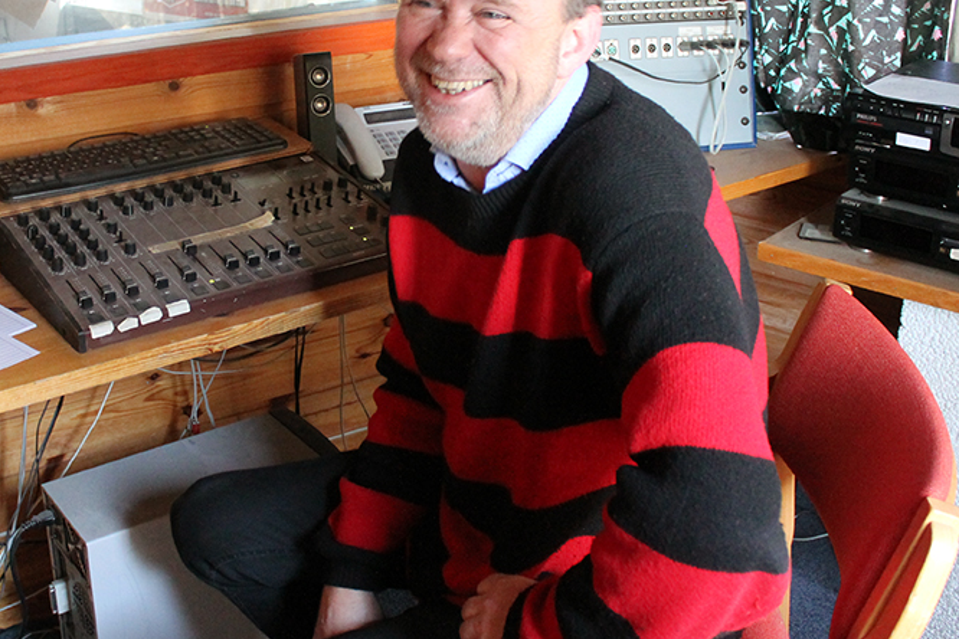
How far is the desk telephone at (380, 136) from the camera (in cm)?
201.2
